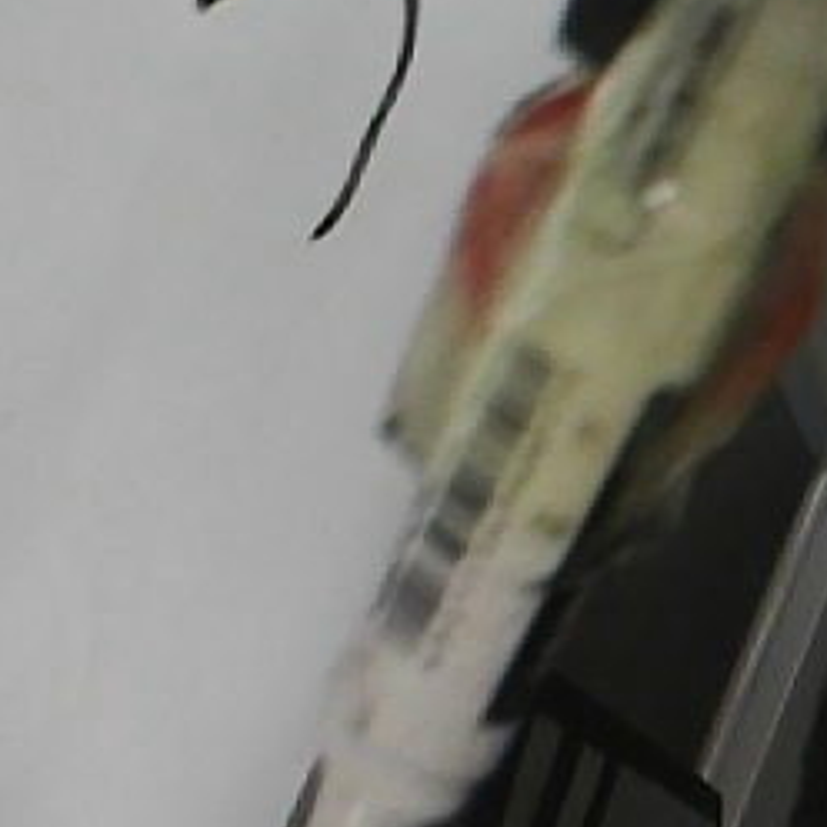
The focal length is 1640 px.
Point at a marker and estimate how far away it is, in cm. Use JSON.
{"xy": [625, 231], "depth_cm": 11.3}
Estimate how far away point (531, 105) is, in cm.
13.1
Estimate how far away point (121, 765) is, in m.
0.26
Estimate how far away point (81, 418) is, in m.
0.26
